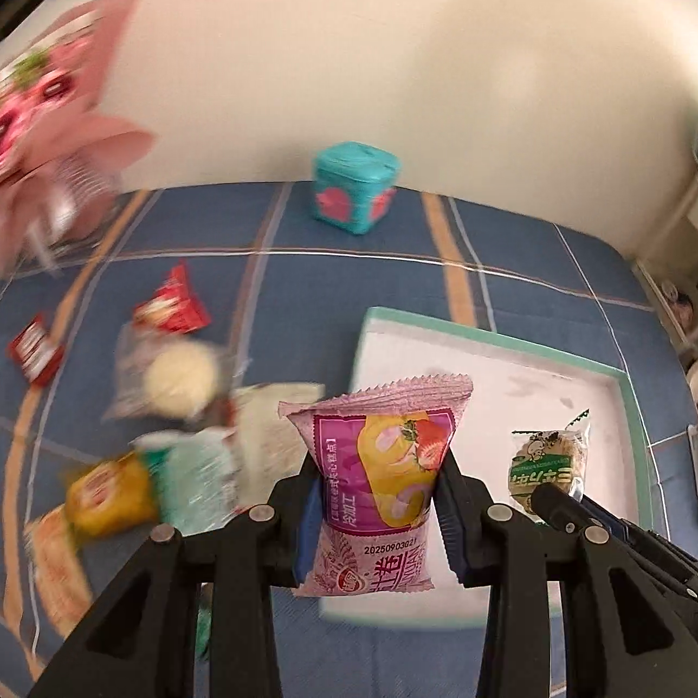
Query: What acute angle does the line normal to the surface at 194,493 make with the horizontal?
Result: 31 deg.
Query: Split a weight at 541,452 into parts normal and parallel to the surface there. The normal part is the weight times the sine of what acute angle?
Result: 35 deg.
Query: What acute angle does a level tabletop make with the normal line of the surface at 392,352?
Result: 88 deg.
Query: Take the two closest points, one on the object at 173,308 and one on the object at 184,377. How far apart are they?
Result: 1.9 centimeters.
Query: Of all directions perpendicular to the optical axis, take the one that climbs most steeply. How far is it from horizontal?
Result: 33 deg.
